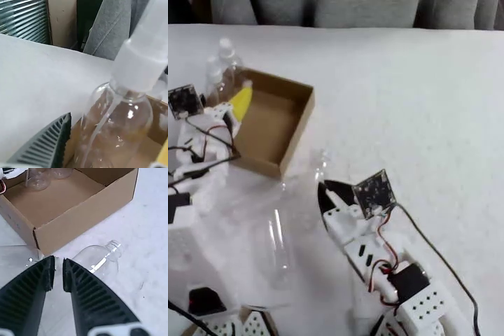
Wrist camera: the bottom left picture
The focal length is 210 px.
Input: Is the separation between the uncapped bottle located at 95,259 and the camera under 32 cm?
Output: yes
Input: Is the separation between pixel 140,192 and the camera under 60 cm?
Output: yes
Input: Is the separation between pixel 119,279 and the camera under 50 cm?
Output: yes
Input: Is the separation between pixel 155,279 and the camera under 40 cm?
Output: yes
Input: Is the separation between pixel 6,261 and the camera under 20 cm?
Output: no
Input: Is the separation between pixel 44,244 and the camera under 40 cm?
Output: yes
